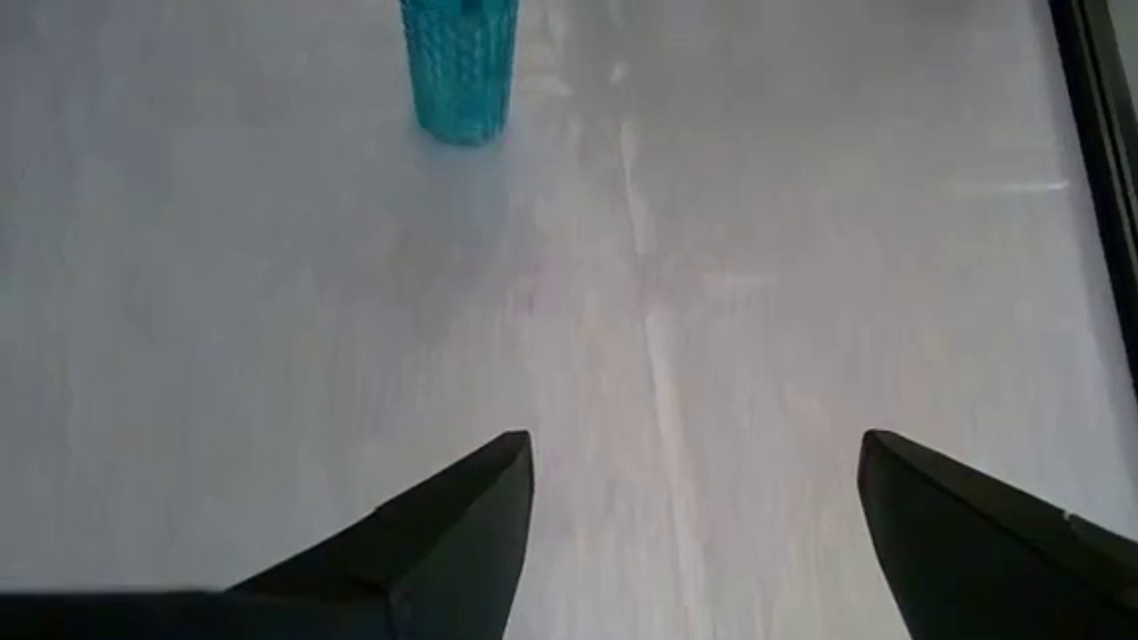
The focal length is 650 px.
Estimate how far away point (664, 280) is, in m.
0.41
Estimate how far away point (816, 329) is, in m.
0.43
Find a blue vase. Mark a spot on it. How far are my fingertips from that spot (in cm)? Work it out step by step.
Where the fingertips would meet: at (697, 464), depth ~ 10.9 cm
Blue vase: at (459, 30), depth ~ 29.8 cm
Forward = object depth - fingertip depth = 29.8 - 10.9 = 18.9 cm
Right of the fingertips ~ -9.2 cm
Down from the fingertips ~ -16.9 cm
Straight-line distance = sqrt(forward**2 + right**2 + down**2) = sqrt(18.9**2 + (-9.2)**2 + (-16.9)**2) = 27.0 cm
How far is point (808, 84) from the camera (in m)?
0.47
